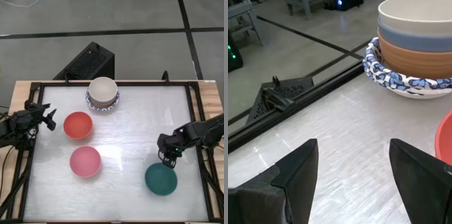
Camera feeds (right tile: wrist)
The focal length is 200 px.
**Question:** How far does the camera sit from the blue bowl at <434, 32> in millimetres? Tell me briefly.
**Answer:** Somewhere near 240 mm.

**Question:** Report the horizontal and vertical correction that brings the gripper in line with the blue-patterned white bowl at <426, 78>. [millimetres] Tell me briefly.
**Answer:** 117 mm to the right and 4 mm up, roughly.

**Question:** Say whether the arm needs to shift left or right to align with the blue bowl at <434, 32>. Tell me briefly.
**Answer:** Right!

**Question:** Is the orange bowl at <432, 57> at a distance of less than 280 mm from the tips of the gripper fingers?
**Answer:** Yes

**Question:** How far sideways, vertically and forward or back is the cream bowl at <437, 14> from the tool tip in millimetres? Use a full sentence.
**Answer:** Move 158 mm to the right, 94 mm up and 267 mm forward.

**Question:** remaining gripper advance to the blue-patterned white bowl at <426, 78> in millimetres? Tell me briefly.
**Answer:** Roughly 183 mm.

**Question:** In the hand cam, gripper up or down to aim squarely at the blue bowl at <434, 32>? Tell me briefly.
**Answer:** Go up.

